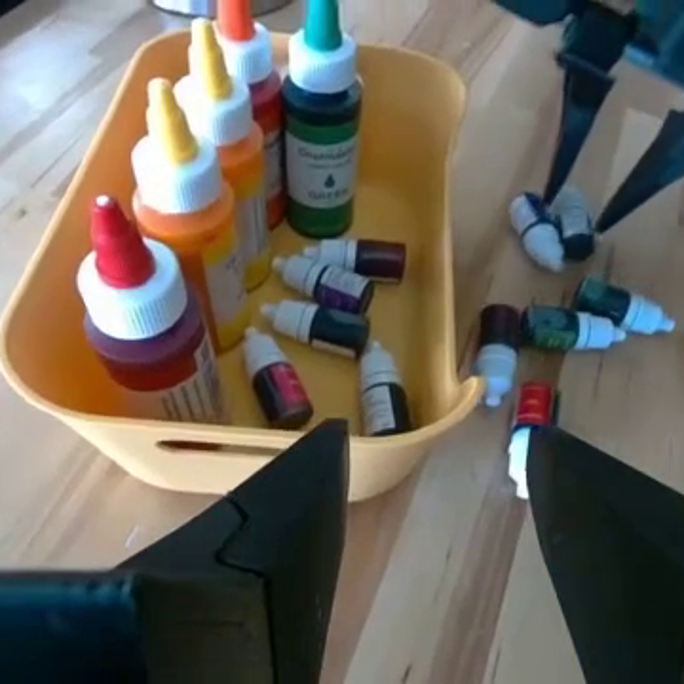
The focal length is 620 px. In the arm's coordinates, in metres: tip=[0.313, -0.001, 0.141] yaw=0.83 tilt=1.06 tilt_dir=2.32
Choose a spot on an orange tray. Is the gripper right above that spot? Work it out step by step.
Orange tray: pixel (54, 371)
Spot straight below the gripper: (369, 654)
Offset right in the picture ≈ -0.105 m
Offset up in the picture ≈ 0.057 m
Picture right, in the arm's axes = (cos(yaw), sin(yaw)) = (cos(0.83), sin(0.83)) = (0.675, 0.738)
Picture up, in the arm's axes = (-sin(yaw), cos(yaw)) = (-0.738, 0.675)
Move = offset right * picture right + offset up * picture up = -0.105 * (0.675, 0.738) + 0.057 * (-0.738, 0.675) = (-0.113, -0.039) m
New position = tip + move = (0.313, -0.001) + (-0.113, -0.039) = (0.200, -0.040) m
Distance to move = sqrt((-0.113)^2 + (-0.039)^2) = 0.120 m
Lined up (within 0.02 m)? 0.120 >= 0.02, so no
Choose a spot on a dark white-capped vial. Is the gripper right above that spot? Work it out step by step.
Dark white-capped vial: pixel (272, 377)
Spot straight below the gripper: (369, 654)
Offset right in the picture ≈ -0.045 m
Offset up in the picture ≈ 0.097 m
Picture right, in the arm's axes = (cos(yaw), sin(yaw)) = (cos(0.83), sin(0.83)) = (0.675, 0.738)
Picture up, in the arm's axes = (-sin(yaw), cos(yaw)) = (-0.738, 0.675)
Move = offset right * picture right + offset up * picture up = -0.045 * (0.675, 0.738) + 0.097 * (-0.738, 0.675) = (-0.102, 0.032) m
New position = tip + move = (0.313, -0.001) + (-0.102, 0.032) = (0.211, 0.031) m
Distance to move = sqrt((-0.102)^2 + 0.032^2) = 0.107 m
Lined up (within 0.02 m)? 0.107 >= 0.02, so no
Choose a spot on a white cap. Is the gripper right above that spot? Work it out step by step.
White cap: pixel (133, 312)
Spot straight below the gripper: (369, 654)
Offset right in the picture ≈ -0.077 m
Offset up in the picture ≈ 0.059 m
Picture right, in the arm's axes = (cos(yaw), sin(yaw)) = (cos(0.83), sin(0.83)) = (0.675, 0.738)
Picture up, in the arm's axes = (-sin(yaw), cos(yaw)) = (-0.738, 0.675)
Move = offset right * picture right + offset up * picture up = -0.077 * (0.675, 0.738) + 0.059 * (-0.738, 0.675) = (-0.096, -0.017) m
New position = tip + move = (0.313, -0.001) + (-0.096, -0.017) = (0.217, -0.018) m
Distance to move = sqrt((-0.096)^2 + (-0.017)^2) = 0.097 m
Lined up (within 0.02 m)? 0.097 >= 0.02, so no
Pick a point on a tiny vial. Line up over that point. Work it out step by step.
Tiny vial: pixel (333, 285)
Spot straight below the gripper: (369, 654)
Offset right in the picture ≈ -0.024 m
Offset up in the picture ≈ 0.146 m
Picture right, in the arm's axes = (cos(yaw), sin(yaw)) = (cos(0.83), sin(0.83)) = (0.675, 0.738)
Picture up, in the arm's axes = (-sin(yaw), cos(yaw)) = (-0.738, 0.675)
Move = offset right * picture right + offset up * picture up = -0.024 * (0.675, 0.738) + 0.146 * (-0.738, 0.675) = (-0.124, 0.081) m
New position = tip + move = (0.313, -0.001) + (-0.124, 0.081) = (0.189, 0.080) m
Distance to move = sqrt((-0.124)^2 + 0.081^2) = 0.148 m
Lined up to begin with (within 0.02 m)? 0.148 >= 0.02, so no
